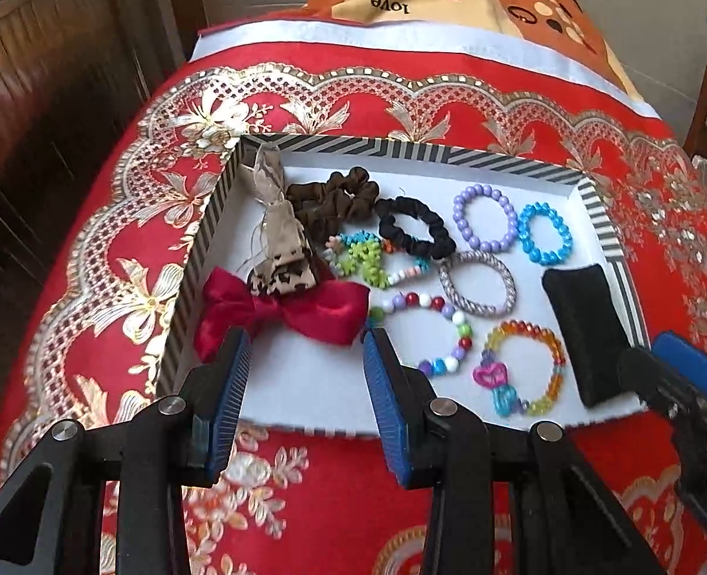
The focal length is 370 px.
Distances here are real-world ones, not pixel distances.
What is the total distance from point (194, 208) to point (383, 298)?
176mm

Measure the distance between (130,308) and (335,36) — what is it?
37.2 centimetres

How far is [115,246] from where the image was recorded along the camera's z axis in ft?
0.857

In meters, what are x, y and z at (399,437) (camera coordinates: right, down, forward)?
(0.011, 0.034, 0.078)

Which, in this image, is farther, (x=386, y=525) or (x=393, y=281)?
(x=393, y=281)

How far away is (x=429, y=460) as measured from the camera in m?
0.073

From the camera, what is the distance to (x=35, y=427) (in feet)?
0.582

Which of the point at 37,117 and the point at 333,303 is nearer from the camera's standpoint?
the point at 333,303

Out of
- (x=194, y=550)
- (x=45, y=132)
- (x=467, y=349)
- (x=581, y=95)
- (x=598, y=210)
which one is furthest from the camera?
(x=581, y=95)

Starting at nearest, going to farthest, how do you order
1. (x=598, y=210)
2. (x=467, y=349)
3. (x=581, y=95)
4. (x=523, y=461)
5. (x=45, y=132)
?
1. (x=523, y=461)
2. (x=467, y=349)
3. (x=598, y=210)
4. (x=45, y=132)
5. (x=581, y=95)

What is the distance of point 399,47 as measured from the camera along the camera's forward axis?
0.367m

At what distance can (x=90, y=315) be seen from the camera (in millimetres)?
228

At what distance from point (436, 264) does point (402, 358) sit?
8.0 cm

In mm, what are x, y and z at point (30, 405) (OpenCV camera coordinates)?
(-236, 98, 184)

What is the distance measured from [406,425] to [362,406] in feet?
0.466

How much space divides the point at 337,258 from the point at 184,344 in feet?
0.399

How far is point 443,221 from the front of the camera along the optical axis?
11.42 inches

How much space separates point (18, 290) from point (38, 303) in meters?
0.150

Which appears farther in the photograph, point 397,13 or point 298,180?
point 397,13

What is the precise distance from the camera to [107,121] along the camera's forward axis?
43.4cm

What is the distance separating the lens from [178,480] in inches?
2.48

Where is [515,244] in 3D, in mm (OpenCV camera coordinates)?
(137, -33, 286)

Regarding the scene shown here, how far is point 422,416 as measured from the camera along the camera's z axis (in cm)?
8.3
